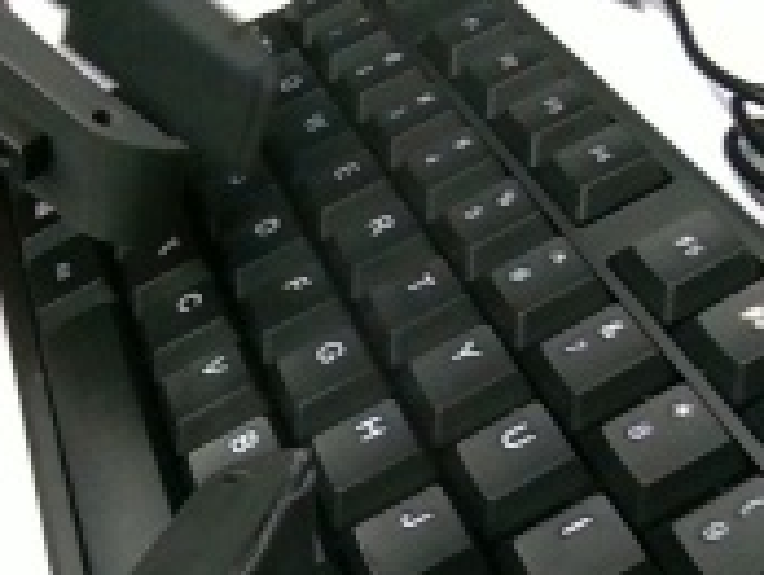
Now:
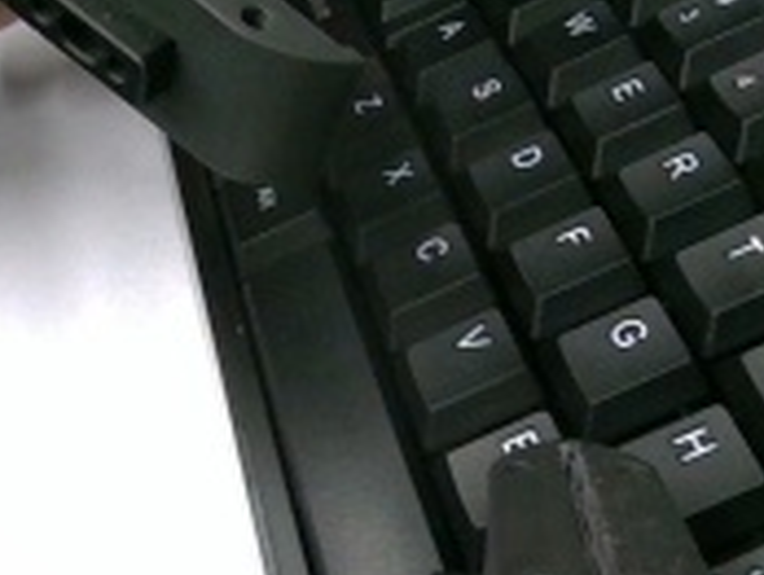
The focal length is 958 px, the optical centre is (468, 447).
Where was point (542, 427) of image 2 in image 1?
[260, 428]
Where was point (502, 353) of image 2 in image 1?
[235, 375]
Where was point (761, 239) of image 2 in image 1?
[432, 275]
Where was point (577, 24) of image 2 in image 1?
[313, 122]
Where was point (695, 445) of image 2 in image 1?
[371, 429]
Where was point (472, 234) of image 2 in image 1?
[221, 288]
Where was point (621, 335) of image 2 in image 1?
[324, 354]
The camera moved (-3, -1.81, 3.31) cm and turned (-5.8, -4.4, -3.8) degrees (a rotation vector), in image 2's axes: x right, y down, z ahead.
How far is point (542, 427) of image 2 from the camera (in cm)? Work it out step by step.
In image 1: (260, 428)
Lens distortion: small
Corrected for the turn = (260, 428) rotated by (5.8, 4.4, 3.8) degrees = (340, 320)
Disparity in x = 340 - 542 = -202 px
Pixels from centre = 340 - 468 = -128 px
Depth = (focal length * move right - pixels from centre * move ahead) / disparity = (958 * (-3) - (-128) * 3.31) / (-202) = (-2874 - (-423.68)) / (-202) = -2450.32 / (-202) = 12.1 cm
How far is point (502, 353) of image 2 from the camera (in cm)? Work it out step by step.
In image 1: (235, 375)
Lens distortion: small
Corrected for the turn = (235, 375) rotated by (5.8, 4.4, 3.8) degrees = (318, 265)
Disparity in x = 318 - 502 = -184 px
Pixels from centre = 318 - 468 = -150 px
Depth = (focal length * move right - pixels from centre * move ahead) / disparity = (958 * (-3) - (-150) * 3.31) / (-184) = (-2874 - (-496.5)) / (-184) = -2377.5 / (-184) = 12.9 cm
